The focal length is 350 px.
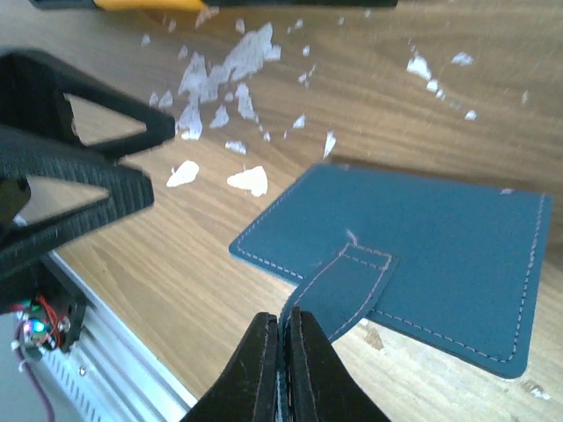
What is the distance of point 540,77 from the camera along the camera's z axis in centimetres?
14.2

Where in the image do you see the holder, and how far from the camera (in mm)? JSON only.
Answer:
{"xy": [422, 255], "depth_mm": 122}

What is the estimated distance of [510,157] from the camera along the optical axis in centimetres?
14.8

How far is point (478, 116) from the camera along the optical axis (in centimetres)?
15.5

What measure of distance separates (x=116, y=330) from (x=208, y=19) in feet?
0.91

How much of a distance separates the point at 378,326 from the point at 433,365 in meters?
0.03

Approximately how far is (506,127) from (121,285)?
12.23 inches

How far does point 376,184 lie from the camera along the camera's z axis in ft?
0.53

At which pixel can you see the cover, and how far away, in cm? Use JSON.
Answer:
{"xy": [440, 246], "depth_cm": 12.4}

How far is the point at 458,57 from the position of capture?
0.16 m

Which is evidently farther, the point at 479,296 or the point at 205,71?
the point at 205,71

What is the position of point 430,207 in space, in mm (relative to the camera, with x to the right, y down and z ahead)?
(61, -2, 141)

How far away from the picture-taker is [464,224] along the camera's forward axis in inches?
5.13

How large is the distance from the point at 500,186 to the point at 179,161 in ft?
0.70

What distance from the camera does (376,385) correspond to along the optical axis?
18.3 cm

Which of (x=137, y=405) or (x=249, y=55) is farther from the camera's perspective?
(x=137, y=405)

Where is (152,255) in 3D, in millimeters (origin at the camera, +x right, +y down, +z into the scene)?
(-108, 36, 286)

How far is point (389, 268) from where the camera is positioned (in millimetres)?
119

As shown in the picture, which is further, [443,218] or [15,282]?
[15,282]
